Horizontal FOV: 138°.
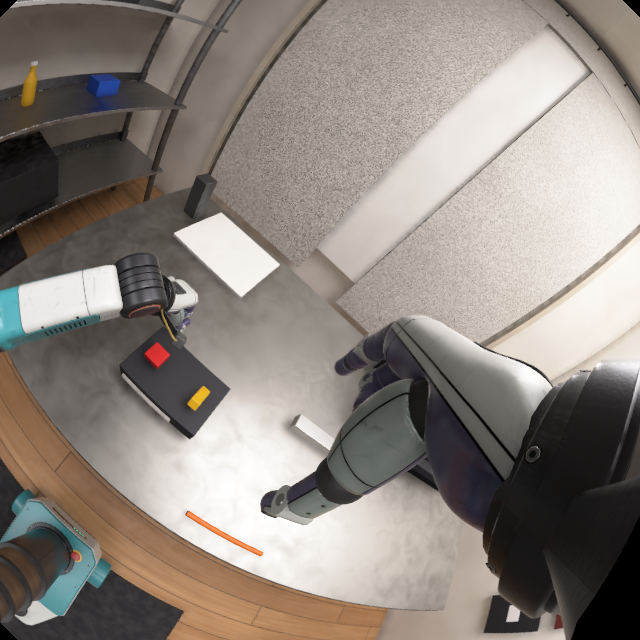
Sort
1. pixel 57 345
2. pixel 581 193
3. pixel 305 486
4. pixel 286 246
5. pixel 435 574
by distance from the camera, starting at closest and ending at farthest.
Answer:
pixel 305 486 < pixel 57 345 < pixel 435 574 < pixel 581 193 < pixel 286 246

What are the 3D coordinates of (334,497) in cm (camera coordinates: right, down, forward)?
(0.5, 6.7, 8.5)

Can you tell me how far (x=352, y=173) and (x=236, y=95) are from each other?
2.932 feet

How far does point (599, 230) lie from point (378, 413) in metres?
1.592

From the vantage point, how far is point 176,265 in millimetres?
621

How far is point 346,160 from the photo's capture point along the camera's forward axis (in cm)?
110.5

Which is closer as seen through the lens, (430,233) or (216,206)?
(216,206)

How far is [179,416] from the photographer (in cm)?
38.6

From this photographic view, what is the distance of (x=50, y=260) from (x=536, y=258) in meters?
1.821

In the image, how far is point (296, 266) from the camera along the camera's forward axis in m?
1.659

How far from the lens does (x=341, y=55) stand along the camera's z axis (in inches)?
30.95

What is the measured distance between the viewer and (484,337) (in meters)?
1.335

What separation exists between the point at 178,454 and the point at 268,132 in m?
1.432

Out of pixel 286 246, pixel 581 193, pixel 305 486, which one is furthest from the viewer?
pixel 286 246

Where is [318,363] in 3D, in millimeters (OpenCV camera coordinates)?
(-4, 123, 745)

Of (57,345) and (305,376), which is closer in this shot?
(57,345)

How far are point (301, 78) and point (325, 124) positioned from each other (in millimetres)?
292

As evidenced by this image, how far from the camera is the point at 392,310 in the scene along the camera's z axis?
1479mm

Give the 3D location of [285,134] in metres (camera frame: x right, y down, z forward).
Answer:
(-0.175, -0.943, 1.115)

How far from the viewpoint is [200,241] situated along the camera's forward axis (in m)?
0.694

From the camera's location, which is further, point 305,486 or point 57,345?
point 57,345

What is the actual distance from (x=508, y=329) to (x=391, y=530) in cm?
133.1

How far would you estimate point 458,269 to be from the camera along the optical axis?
1199 mm
